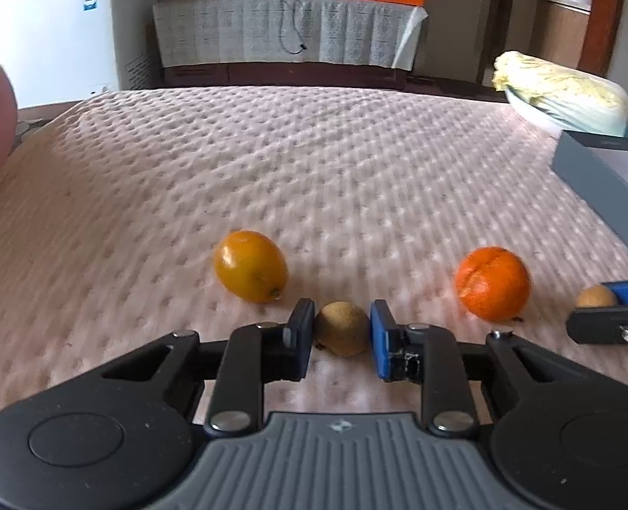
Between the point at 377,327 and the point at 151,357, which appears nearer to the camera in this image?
the point at 151,357

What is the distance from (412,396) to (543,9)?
3737mm

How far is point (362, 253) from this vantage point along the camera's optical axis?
216mm

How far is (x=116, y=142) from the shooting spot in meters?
0.31

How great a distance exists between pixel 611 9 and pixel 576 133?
2.51m

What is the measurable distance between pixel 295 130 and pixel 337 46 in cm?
139.0

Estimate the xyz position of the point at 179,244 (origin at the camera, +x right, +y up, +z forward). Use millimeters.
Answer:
(-81, 5, 217)

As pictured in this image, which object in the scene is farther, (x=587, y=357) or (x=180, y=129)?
(x=180, y=129)

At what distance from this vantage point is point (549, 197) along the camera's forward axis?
26.9 cm

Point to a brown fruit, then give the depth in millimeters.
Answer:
[343, 327], 143 millimeters

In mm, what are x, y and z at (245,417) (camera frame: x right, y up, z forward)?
(-13, -30, 64)

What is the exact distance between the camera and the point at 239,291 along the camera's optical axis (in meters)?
0.17

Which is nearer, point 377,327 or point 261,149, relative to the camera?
point 377,327

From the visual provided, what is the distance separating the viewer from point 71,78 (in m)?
1.31

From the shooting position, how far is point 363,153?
1.006 feet

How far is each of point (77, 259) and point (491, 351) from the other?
0.22 m

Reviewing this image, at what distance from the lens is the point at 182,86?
5.308 feet

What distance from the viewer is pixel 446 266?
0.685 feet
